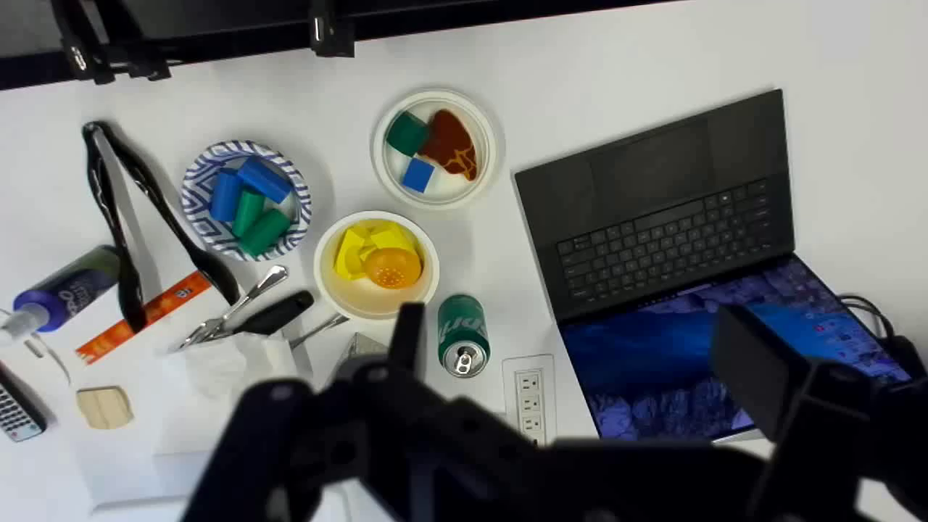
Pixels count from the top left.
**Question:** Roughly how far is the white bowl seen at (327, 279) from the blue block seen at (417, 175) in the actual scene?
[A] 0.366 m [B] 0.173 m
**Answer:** B

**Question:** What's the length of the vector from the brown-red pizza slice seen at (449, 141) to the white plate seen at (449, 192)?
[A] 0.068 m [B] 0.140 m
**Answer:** A

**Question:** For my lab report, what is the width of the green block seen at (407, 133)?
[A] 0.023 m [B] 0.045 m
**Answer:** B

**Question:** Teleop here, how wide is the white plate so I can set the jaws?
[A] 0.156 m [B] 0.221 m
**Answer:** A

